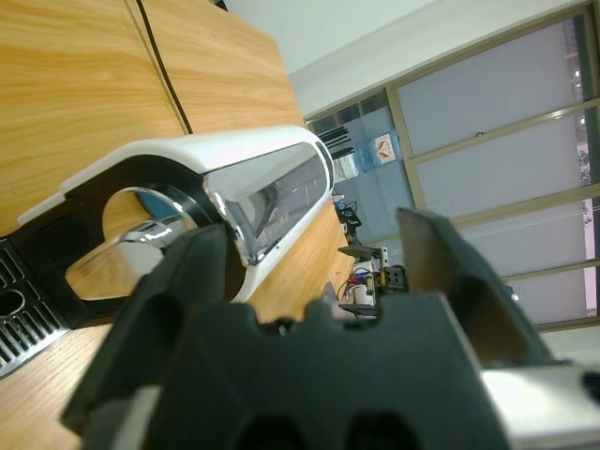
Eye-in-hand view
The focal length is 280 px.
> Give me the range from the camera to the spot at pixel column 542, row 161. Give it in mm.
It's about 1957 millimetres away.
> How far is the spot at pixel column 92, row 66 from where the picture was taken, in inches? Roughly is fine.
The spot at pixel column 92, row 66 sits about 12 inches away.
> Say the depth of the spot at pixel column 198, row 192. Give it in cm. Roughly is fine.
Somewhere near 13 centimetres.
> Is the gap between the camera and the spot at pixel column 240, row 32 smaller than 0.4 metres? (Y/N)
N
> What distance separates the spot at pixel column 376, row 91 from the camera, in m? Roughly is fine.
It's 2.09 metres away.
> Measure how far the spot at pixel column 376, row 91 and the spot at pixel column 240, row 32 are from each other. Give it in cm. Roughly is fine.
171 centimetres
